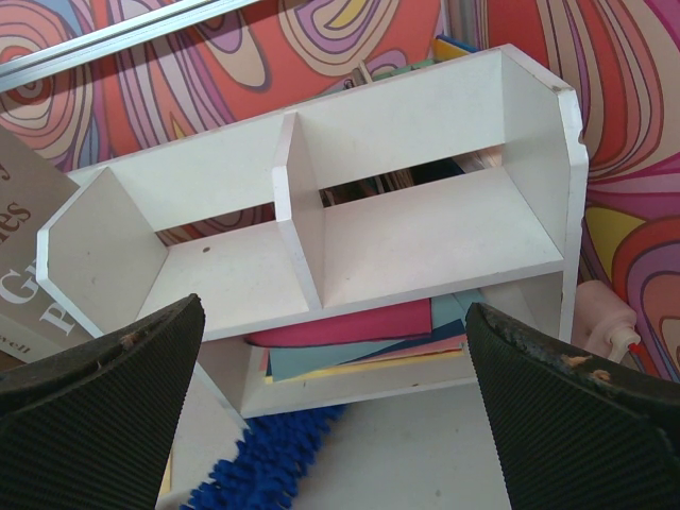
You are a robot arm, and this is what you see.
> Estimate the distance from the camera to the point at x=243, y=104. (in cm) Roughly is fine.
approximately 68 cm
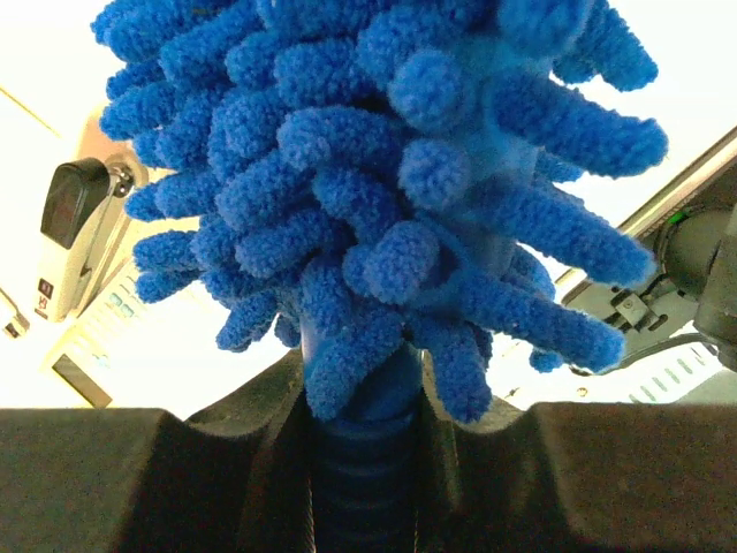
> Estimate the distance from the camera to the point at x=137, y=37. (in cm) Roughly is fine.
approximately 7 cm
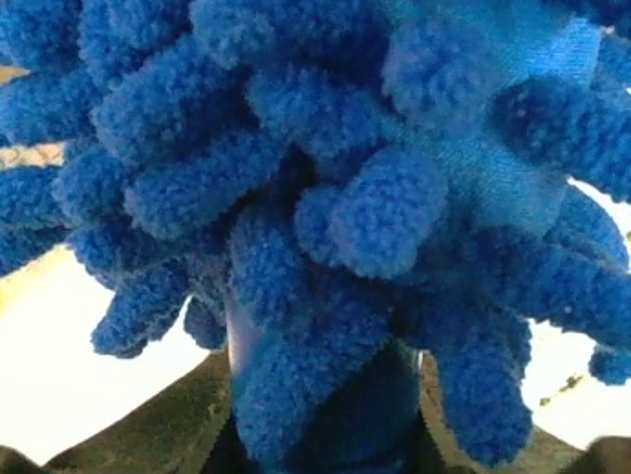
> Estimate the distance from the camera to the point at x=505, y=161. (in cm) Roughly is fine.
approximately 7 cm
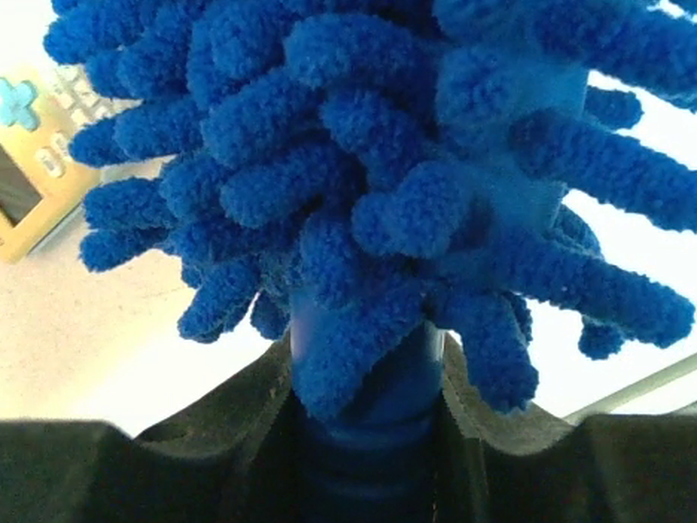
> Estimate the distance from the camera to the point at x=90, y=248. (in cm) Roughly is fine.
approximately 9 cm
